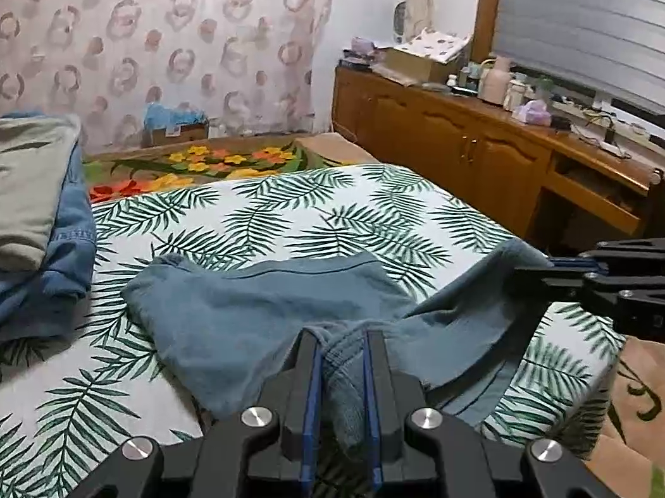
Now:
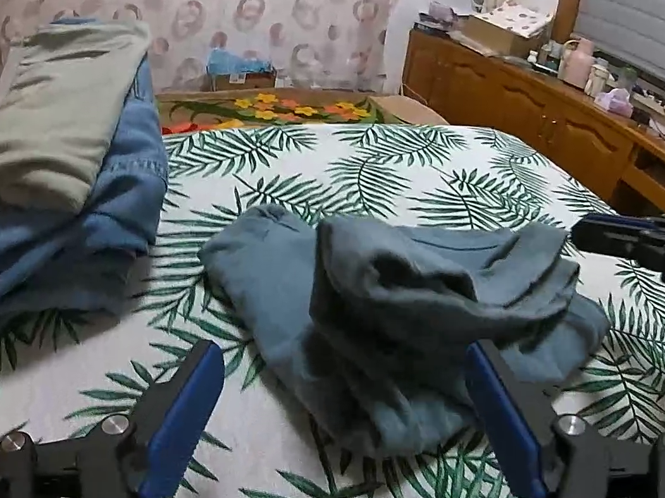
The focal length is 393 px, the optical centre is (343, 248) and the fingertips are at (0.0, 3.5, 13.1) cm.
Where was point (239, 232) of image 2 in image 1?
[147, 276]
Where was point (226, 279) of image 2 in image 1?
[139, 309]
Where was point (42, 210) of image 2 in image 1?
[13, 269]
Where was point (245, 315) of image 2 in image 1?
[151, 332]
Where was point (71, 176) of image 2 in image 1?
[30, 246]
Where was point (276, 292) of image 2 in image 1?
[170, 316]
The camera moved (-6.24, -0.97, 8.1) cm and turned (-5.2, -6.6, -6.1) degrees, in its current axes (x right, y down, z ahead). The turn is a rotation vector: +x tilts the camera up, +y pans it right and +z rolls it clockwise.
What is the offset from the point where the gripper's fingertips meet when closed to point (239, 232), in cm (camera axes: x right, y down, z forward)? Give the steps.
In image 1: (147, 276)
Lens distortion: too large to triangulate
Estimated depth: about 21.7 cm
Right of the camera: about -5.9 cm
Down from the camera: about -0.9 cm
From the fingertips = (right, down, depth) - fingertips = (-5.9, -0.9, 21.7) - (0.0, 3.5, 13.1) = (-5.9, -4.4, 8.6) cm
If I closed now, would that point be between the fingertips? no
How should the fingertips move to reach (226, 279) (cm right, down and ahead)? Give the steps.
In image 1: (139, 309)
Lens distortion: too large to triangulate
Estimated depth: about 19.8 cm
Right of the camera: about -6.1 cm
Down from the camera: about 1.6 cm
From the fingertips = (right, down, depth) - fingertips = (-6.1, 1.6, 19.8) - (0.0, 3.5, 13.1) = (-6.1, -1.9, 6.7) cm
If I closed now, would that point be between the fingertips? no
